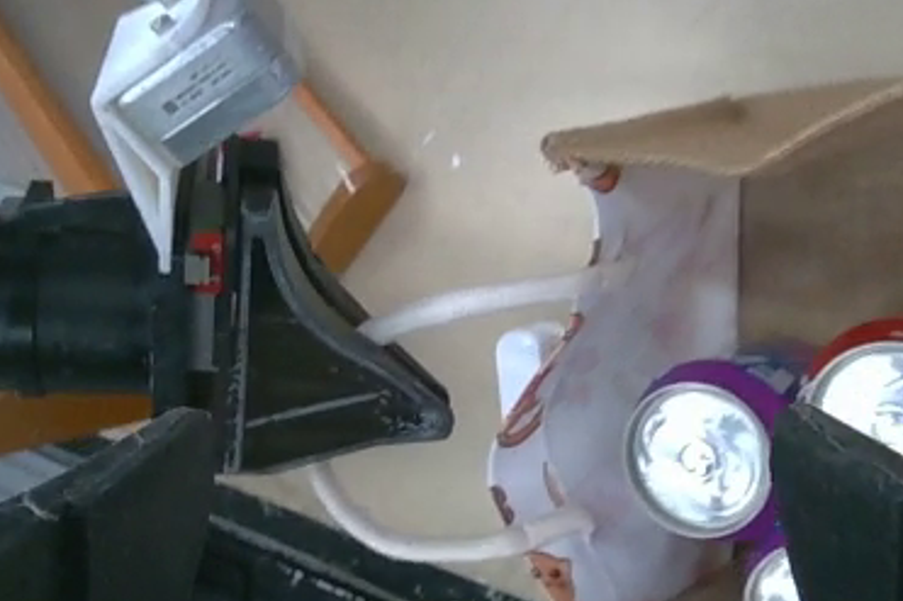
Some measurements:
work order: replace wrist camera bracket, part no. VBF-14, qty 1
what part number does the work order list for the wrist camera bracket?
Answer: the work order lists part number VBF-14.
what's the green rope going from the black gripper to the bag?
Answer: it's white, not green
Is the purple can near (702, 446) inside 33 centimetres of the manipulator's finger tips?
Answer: yes
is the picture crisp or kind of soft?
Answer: a bit soft and grainy
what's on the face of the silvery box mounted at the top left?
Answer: small dark printed text
